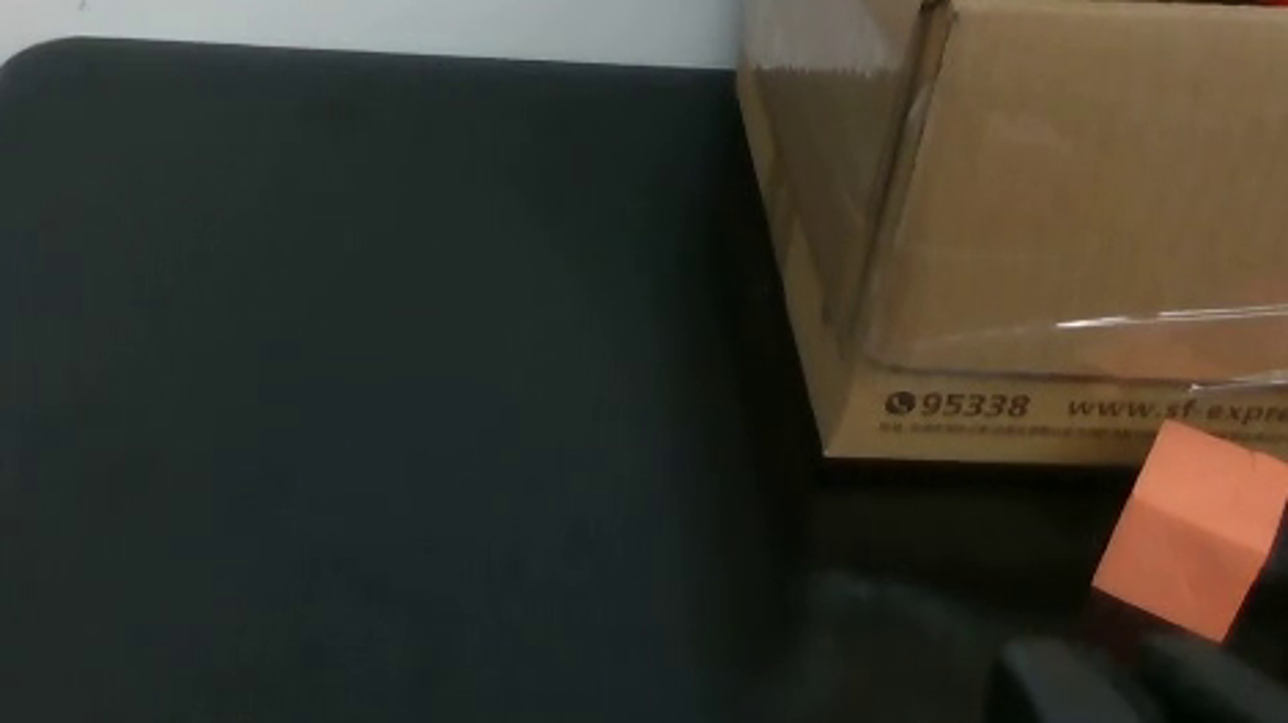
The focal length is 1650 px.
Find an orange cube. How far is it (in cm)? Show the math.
Position in the image: (1198, 529)
Opposite edges: (1158, 617), (1235, 445)
Size in the image = √((1235 - 1158)² + (617 - 445)²) = 188 px
Actual size ≈ 4.9 cm
Depth = focal length · actual size / size in the image = 1650 · 4.9 / 188 = 43.0 cm
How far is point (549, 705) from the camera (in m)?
0.401
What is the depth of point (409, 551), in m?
0.437
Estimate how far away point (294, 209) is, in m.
0.553
